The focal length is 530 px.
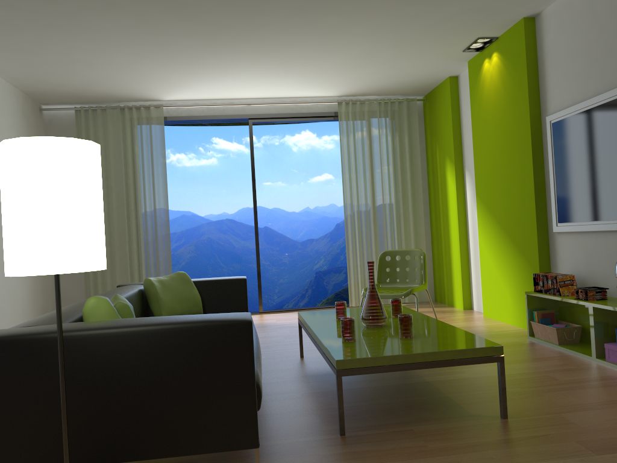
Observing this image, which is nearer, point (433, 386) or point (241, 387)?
point (241, 387)

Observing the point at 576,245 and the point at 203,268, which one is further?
the point at 203,268

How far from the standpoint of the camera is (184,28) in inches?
168

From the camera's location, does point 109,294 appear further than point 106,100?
No

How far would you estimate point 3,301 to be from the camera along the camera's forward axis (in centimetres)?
498

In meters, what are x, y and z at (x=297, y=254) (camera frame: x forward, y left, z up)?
(12.87, 0.27, -0.54)

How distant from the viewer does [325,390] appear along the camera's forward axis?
3162 mm

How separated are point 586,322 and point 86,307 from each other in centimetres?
347

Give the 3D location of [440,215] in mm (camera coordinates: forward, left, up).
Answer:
(6516, -1613, 195)

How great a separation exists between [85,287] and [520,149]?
4915 mm

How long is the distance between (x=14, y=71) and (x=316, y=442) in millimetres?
4583

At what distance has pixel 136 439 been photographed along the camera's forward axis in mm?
1915

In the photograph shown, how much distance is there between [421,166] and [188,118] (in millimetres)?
2989

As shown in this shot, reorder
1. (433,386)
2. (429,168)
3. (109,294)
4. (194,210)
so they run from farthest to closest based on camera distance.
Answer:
1. (194,210)
2. (429,168)
3. (109,294)
4. (433,386)

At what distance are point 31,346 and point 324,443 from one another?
1.27 metres

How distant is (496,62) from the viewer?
4.93 meters

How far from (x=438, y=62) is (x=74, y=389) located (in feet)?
15.8

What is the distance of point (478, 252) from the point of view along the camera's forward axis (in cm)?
576

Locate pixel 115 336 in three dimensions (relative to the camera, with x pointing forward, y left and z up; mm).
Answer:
(1911, 689, -376)

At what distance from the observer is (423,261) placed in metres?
4.68

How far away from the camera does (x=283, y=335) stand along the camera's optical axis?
16.6 feet

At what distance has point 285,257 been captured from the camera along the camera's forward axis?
42.2 feet

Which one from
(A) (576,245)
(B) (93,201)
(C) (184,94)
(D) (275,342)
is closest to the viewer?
(B) (93,201)
